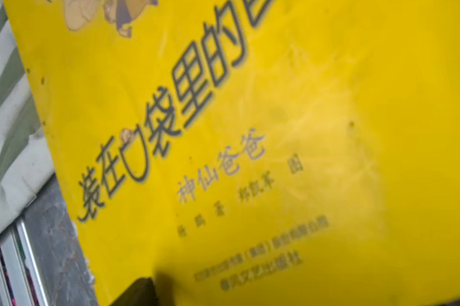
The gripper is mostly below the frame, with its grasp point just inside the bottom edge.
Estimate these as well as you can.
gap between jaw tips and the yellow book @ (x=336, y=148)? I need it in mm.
56

